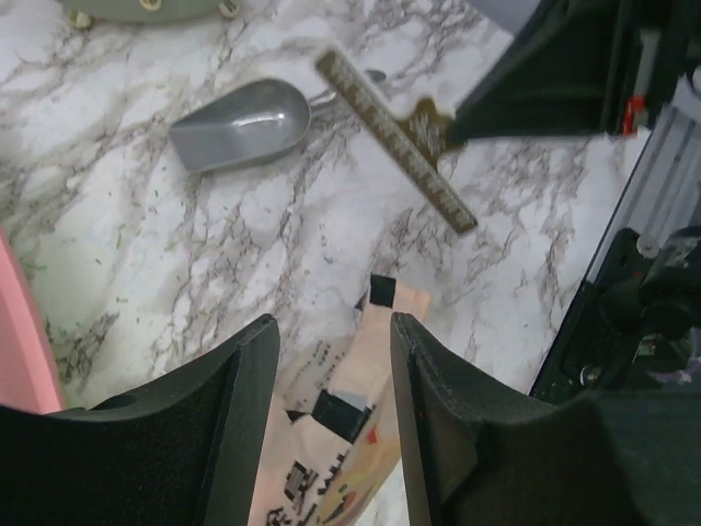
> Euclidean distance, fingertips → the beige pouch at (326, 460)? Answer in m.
0.117m
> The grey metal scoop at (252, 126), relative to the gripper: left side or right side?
left
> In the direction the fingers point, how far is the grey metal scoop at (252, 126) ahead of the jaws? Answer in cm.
32.8cm
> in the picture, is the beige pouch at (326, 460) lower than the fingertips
yes
